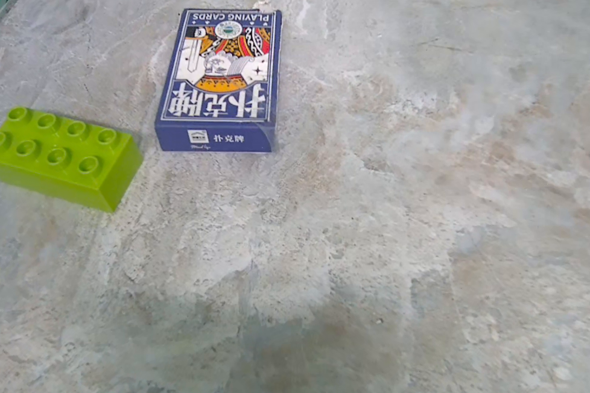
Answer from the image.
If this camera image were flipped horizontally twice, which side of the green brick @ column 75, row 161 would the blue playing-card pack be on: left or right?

right

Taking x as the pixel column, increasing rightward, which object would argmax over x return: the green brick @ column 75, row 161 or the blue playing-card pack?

the blue playing-card pack

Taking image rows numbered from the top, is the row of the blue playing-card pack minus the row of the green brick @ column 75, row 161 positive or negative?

negative

